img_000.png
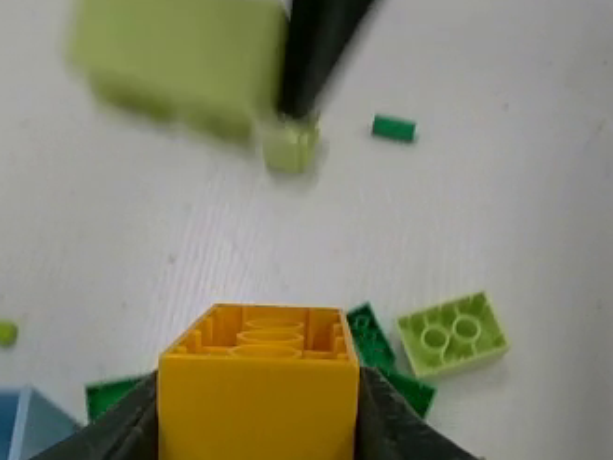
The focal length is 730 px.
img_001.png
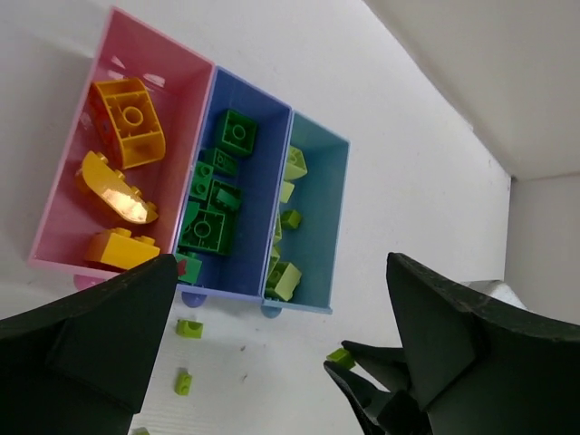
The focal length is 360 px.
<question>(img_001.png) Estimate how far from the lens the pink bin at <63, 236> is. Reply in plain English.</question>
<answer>The picture puts the pink bin at <63, 236> at a depth of 25.1cm.</answer>
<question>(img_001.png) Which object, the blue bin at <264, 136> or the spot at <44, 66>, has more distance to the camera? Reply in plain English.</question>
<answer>Out of the blue bin at <264, 136> and the spot at <44, 66>, the one further from the camera is the blue bin at <264, 136>.</answer>
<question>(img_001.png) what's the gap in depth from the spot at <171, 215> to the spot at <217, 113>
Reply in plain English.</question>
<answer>Subtracting the depth of the spot at <171, 215> from that of the spot at <217, 113> gives 8.5cm.</answer>
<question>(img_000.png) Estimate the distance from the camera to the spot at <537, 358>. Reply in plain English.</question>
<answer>Judging by eye, the spot at <537, 358> is 36.1cm from the camera.</answer>
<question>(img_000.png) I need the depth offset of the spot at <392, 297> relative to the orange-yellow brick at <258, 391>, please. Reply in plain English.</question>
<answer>The camera's distance to the spot at <392, 297> is greater than its distance to the orange-yellow brick at <258, 391> by 26.7cm.</answer>
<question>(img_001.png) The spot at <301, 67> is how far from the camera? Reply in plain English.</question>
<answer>The estimated depth of the spot at <301, 67> from the camera is 41.6cm.</answer>
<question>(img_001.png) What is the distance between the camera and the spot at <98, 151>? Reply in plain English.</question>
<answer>Looking through the camera, the spot at <98, 151> is about 26.7cm away.</answer>
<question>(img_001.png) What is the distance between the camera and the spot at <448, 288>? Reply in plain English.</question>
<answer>The spot at <448, 288> sits 10.1cm from the camera.</answer>
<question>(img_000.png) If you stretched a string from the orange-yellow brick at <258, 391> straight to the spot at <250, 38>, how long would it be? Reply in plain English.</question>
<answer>The estimated distance from the spot at <250, 38> to the orange-yellow brick at <258, 391> is 5.4cm.</answer>
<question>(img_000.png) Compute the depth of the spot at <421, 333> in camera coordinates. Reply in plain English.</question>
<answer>From where the picture was taken, the spot at <421, 333> is about 34.5cm away.</answer>
